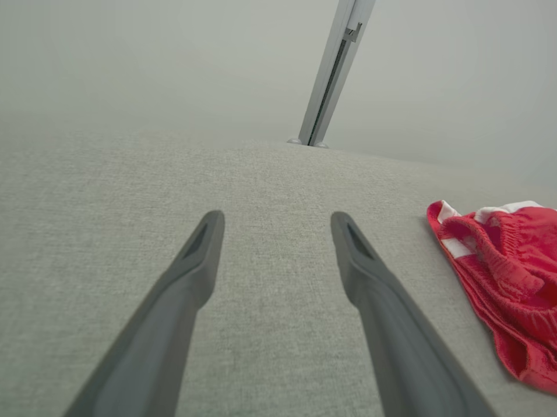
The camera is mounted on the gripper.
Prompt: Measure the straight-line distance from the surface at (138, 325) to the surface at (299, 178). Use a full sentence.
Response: The distance from the surface at (138, 325) to the surface at (299, 178) is 23.4 centimeters.

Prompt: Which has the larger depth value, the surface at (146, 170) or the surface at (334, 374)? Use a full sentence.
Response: Comparing the surface at (334, 374) and the surface at (146, 170), the more distant object is the surface at (146, 170).

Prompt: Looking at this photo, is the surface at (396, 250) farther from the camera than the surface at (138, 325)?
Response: Yes.

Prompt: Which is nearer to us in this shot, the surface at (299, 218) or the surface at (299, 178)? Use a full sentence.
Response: For the surface at (299, 218) versus the surface at (299, 178), closer to the camera is the surface at (299, 218).

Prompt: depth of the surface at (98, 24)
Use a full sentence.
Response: The estimated depth of the surface at (98, 24) from the camera is 48.1 centimeters.

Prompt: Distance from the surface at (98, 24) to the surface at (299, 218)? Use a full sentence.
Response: The surface at (98, 24) lies at a distance from the surface at (299, 218) of about 52.9 centimeters.

